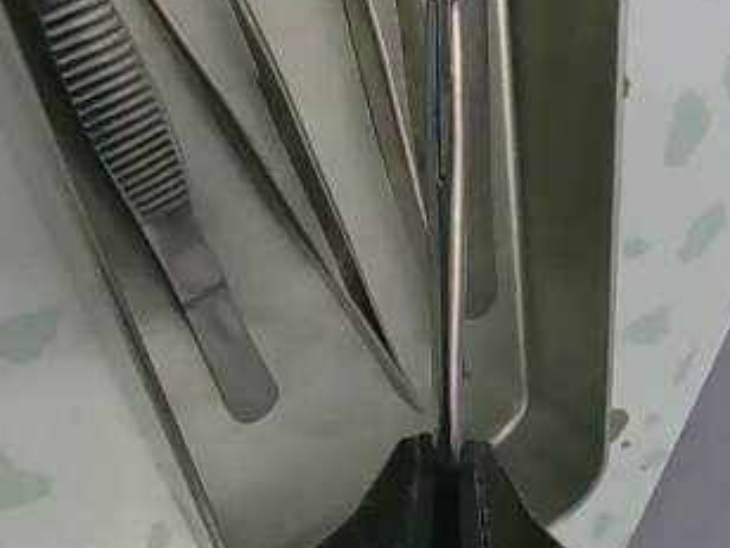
**Question:** Distance of the surface at (231, 214) from the lens?
[A] 3 inches
[B] 6 inches
[C] 1 inch
**Answer:** [B] 6 inches

**Question:** In this image, is the surface at (650, 167) over 21 inches away from the camera?
[A] No
[B] Yes
**Answer:** [A] No

**Question:** Judge whether the surface at (88, 520) lies more than 15 inches away from the camera.
[A] No
[B] Yes
**Answer:** [A] No

**Question:** How far is the surface at (3, 542) from me, looking through this camera?
[A] 4 inches
[B] 10 inches
[C] 7 inches
**Answer:** [C] 7 inches

